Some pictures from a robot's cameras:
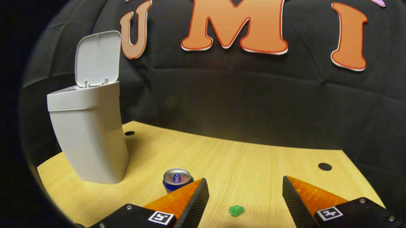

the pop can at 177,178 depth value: 22 cm.
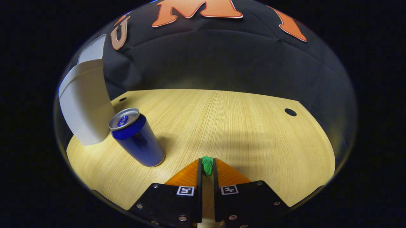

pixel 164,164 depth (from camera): 15 cm.
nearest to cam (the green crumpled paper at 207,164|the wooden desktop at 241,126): The green crumpled paper.
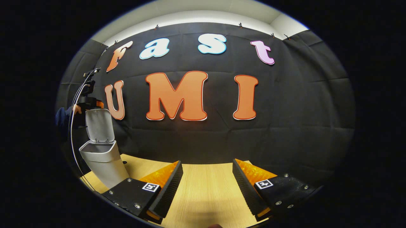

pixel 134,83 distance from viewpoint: 49 cm.
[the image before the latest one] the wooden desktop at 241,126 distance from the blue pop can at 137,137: 21 cm.
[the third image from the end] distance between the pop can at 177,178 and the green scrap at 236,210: 14 cm.
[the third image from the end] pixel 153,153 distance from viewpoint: 46 cm.
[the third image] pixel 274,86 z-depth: 53 cm.
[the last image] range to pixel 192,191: 36 cm.
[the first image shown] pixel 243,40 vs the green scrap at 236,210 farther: Pixel 243,40.
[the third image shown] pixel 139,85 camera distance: 50 cm.
